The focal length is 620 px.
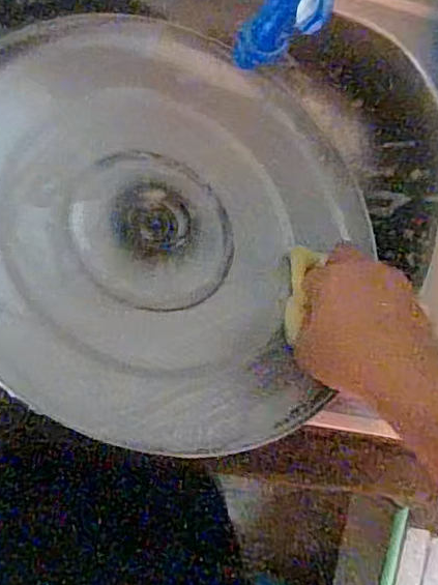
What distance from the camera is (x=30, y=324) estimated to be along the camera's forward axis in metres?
0.443

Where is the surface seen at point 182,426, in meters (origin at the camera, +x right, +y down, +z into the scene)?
(-0.029, 0.097, 0.473)

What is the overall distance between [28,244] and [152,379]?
5.66 inches

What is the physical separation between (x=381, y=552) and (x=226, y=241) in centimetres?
29.7

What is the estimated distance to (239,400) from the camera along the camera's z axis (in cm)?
50.6

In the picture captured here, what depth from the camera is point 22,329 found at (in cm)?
43.6

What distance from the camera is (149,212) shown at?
0.536m

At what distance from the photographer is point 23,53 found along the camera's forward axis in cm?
51.7

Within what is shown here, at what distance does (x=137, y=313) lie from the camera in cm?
50.2

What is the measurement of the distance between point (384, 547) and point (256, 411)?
17.8 cm

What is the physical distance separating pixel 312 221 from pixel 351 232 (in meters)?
0.037

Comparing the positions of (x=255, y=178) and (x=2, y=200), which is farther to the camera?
(x=255, y=178)

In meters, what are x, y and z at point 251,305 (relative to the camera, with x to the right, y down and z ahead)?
(0.026, 0.009, 0.553)

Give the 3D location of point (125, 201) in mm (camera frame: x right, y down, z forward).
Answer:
(-83, -82, 533)

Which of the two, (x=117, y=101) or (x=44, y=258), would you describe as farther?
(x=117, y=101)

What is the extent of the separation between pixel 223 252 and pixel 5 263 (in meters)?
0.196

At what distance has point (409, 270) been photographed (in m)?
0.578

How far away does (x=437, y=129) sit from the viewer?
1.831ft

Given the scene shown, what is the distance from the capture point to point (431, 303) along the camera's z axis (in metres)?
0.560

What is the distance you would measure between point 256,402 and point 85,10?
368 millimetres
